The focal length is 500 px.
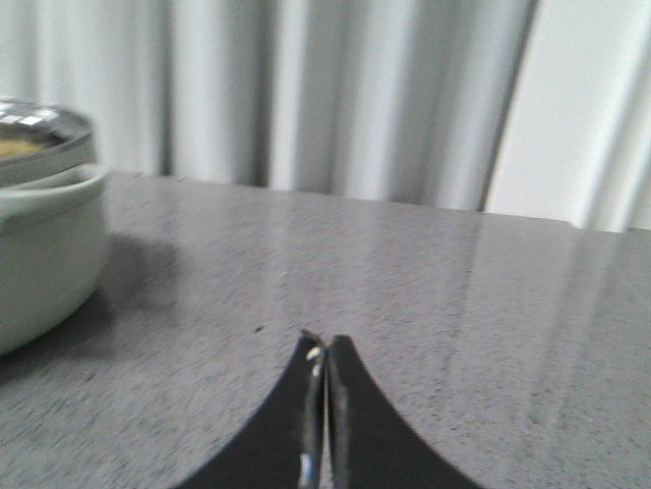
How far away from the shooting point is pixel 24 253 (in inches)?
11.86

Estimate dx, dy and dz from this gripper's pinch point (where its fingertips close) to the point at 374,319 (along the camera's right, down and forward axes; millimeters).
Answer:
(37, 40, 298)

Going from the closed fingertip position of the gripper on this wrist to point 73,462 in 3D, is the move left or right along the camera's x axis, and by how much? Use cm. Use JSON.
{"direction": "left", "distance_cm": 13.3}

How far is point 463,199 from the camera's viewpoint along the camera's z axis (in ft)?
2.378

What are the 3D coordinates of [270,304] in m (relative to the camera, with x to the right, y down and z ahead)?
(-0.051, 0.060, 0.423)

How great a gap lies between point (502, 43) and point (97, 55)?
524mm

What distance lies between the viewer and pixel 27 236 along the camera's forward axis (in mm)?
301

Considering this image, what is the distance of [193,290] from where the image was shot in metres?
0.433

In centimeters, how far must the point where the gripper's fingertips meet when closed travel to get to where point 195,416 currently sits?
21.0

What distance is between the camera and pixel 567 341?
0.411 metres

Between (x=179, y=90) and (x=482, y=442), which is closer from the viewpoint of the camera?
(x=482, y=442)

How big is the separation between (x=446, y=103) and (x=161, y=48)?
0.385 meters

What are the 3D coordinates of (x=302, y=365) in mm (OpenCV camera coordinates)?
(-5, 26, 98)

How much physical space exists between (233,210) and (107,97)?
241 mm

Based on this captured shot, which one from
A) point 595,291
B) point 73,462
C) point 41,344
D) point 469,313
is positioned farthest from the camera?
point 595,291

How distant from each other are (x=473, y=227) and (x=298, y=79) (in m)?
0.300

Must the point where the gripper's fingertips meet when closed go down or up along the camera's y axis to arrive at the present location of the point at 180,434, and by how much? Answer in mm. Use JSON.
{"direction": "down", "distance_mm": 81}

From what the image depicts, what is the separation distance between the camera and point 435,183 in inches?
28.54

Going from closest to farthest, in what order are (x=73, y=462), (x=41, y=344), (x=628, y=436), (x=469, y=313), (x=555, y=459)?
(x=73, y=462), (x=555, y=459), (x=628, y=436), (x=41, y=344), (x=469, y=313)

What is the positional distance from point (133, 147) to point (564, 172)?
1.973ft

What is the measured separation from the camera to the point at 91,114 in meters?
0.688

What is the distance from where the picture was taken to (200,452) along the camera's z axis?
10.70 inches

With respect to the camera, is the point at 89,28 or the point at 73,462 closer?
the point at 73,462

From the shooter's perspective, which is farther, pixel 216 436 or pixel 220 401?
pixel 220 401

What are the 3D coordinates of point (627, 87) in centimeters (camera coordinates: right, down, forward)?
(36.9, -18.2, 62.3)

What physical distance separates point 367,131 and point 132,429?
50.9cm

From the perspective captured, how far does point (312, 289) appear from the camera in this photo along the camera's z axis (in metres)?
0.453
